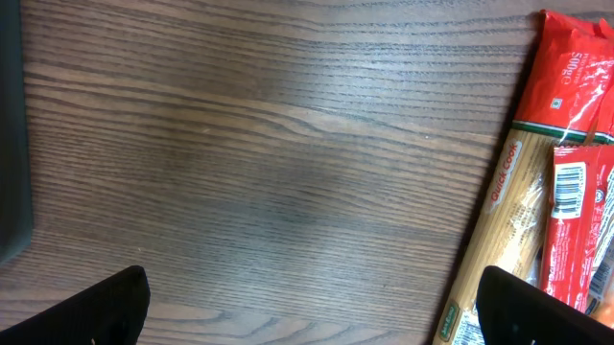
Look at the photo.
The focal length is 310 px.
Should the jaws be shifted right to match up with the barcode located at (570,172)? Return a boolean.
True
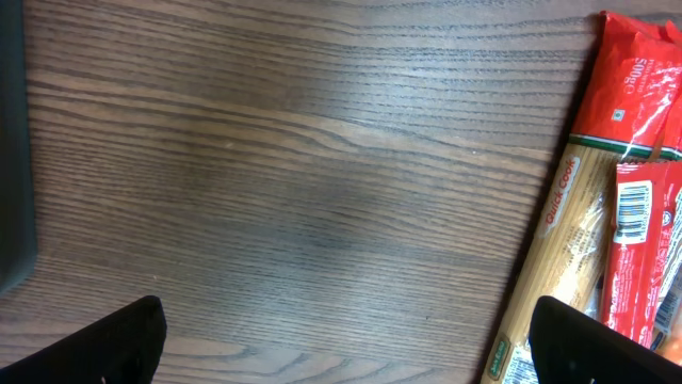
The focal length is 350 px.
Should the jaws be shifted right to match up with the barcode located at (633,206)? Return a boolean.
True
